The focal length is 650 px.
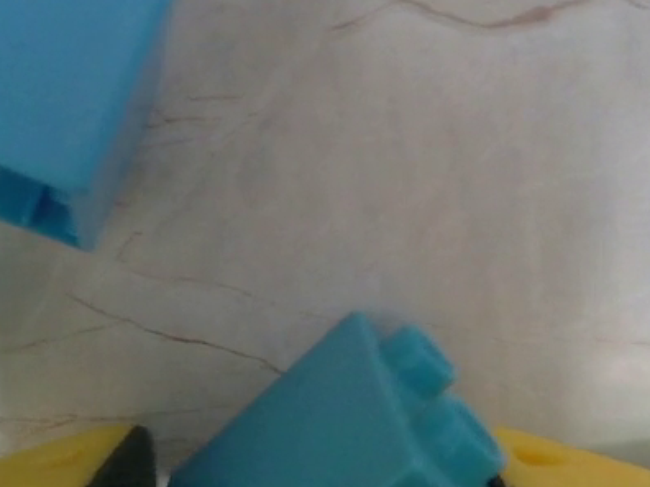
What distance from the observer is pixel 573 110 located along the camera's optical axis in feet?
0.271

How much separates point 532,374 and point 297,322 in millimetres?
36

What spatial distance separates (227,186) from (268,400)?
0.030 metres

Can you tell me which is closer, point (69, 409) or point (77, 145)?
point (77, 145)

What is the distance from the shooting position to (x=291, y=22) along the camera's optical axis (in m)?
0.074

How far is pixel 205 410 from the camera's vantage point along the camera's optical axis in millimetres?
91

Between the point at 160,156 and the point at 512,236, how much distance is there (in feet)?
0.156

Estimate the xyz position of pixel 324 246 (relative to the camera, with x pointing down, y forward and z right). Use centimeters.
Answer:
(0.0, 8.5, 0.0)

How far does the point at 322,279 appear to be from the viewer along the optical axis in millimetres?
86

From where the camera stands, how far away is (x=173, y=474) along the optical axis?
0.095 m

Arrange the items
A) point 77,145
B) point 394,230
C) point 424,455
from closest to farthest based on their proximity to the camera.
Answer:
1. point 77,145
2. point 424,455
3. point 394,230

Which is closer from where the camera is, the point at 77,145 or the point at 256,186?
the point at 77,145

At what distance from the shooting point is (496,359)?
9.4cm

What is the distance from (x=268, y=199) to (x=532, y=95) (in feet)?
0.117

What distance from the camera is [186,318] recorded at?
0.086 meters

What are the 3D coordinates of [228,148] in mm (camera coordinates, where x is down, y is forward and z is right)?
(-12, 79, -12)

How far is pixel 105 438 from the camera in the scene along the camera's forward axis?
8.2 centimetres

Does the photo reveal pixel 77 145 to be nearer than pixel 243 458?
Yes

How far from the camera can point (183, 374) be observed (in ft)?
0.292

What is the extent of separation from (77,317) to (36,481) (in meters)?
0.021

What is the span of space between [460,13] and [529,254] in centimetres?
3.4

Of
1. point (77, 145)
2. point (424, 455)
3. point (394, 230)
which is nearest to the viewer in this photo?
point (77, 145)

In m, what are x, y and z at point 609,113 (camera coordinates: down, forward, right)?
(-0.017, 0.083, 0.036)
